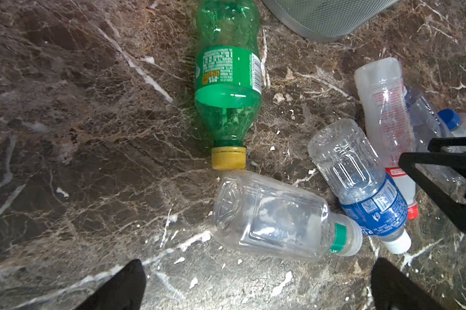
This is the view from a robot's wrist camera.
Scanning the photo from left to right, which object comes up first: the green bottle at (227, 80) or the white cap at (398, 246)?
the green bottle
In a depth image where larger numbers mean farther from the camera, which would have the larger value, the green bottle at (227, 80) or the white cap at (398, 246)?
the white cap
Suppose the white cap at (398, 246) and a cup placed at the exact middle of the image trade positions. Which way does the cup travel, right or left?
right
